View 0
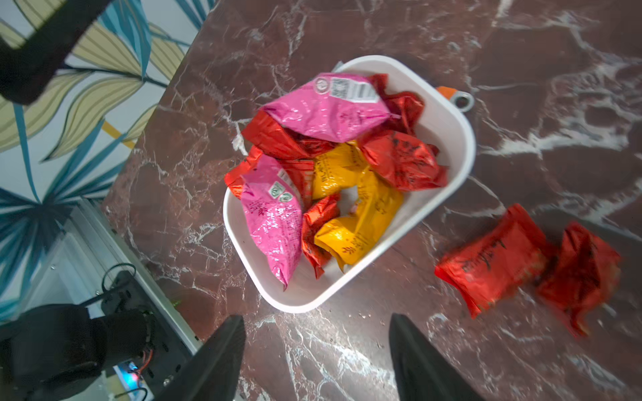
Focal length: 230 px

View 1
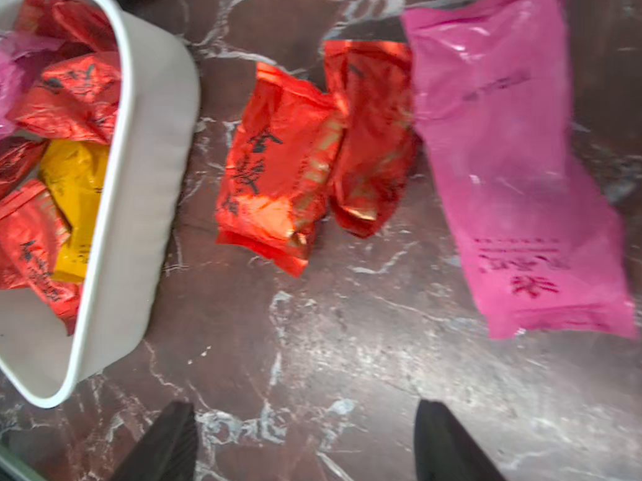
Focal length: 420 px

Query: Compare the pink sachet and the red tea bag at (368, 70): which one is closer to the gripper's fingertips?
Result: the pink sachet
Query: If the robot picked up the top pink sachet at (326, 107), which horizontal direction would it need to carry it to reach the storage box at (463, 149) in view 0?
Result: right
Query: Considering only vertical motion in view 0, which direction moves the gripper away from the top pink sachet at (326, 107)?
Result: down
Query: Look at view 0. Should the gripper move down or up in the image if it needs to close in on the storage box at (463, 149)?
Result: up
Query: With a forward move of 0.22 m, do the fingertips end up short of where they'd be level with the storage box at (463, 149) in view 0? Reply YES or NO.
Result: NO
